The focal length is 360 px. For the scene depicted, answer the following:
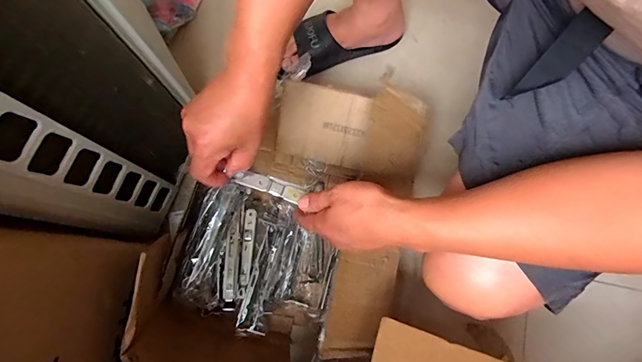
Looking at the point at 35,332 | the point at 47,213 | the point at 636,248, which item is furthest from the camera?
the point at 47,213

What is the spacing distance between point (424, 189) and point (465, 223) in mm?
429

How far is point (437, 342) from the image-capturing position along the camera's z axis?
44.6cm

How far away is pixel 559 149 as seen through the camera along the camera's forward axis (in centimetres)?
37.1

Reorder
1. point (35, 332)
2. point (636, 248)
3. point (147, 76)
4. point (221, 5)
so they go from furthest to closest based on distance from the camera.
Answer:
point (221, 5) → point (147, 76) → point (35, 332) → point (636, 248)

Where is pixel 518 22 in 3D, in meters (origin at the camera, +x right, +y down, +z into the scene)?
(0.229, -0.183, 0.421)

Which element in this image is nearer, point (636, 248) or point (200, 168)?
point (636, 248)

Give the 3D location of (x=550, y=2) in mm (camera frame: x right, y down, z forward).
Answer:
(240, -186, 380)

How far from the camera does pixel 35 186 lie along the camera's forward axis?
1.303 feet

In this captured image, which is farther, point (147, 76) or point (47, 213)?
point (147, 76)

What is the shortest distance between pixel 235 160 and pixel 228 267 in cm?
27.3

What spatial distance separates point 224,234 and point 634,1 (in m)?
0.58

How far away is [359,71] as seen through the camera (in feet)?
2.58

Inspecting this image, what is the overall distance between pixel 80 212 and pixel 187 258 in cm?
18.5

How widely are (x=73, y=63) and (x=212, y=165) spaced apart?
186 millimetres

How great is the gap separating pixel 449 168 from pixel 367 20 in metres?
0.34

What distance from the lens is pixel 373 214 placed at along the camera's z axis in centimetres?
38.0

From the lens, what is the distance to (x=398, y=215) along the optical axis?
36.5cm

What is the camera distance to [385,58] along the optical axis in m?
0.78

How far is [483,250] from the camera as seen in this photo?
13.17 inches

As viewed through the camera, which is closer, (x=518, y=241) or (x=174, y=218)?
(x=518, y=241)

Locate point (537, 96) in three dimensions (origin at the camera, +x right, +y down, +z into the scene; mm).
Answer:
(229, -89, 386)

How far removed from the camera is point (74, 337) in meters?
0.41
